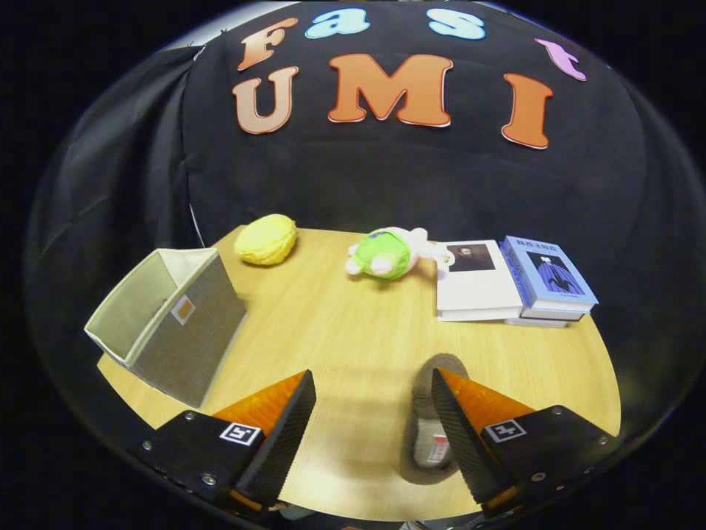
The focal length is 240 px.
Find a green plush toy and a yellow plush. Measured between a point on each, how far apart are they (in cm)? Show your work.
Green plush toy: pixel (391, 249), depth ≈ 46.4 cm
Yellow plush: pixel (264, 244), depth ≈ 53.0 cm
Gap in the image plane ≈ 29.6 cm
Depth gap = 53.0 − 46.4 = 6.6 cm
Total distance = √(gap in the image plane² + depth gap²) = √(29.6² + 6.6²) = 30.3 cm
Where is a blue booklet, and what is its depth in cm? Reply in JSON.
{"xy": [554, 289], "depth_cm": 35.4}
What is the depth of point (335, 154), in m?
0.650
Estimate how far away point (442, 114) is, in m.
0.499
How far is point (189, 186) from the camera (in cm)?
80.3
